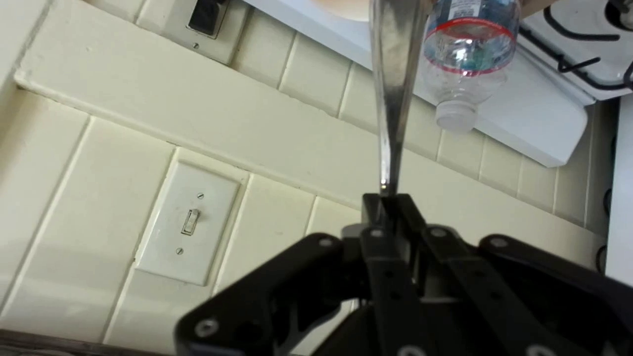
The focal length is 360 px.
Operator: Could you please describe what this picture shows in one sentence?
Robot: A black robotic gripper holds a shiny metal object in a kitchen with cream-coloured tiles, a light switch, a clear plastic bottle and part of a stove.
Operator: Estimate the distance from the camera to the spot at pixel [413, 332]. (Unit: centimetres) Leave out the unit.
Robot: 7.4
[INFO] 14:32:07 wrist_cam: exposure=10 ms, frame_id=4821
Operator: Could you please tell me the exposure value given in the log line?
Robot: The exposure is given as 10 ms.
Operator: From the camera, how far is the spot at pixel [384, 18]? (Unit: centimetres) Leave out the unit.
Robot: 14.5
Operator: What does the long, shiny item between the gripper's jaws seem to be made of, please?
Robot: It seems to be made of metal.
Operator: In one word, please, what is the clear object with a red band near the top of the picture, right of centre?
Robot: Bottle
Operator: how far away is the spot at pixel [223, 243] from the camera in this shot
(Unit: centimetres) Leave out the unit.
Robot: 39.8
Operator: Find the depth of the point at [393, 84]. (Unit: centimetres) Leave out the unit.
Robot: 15.5
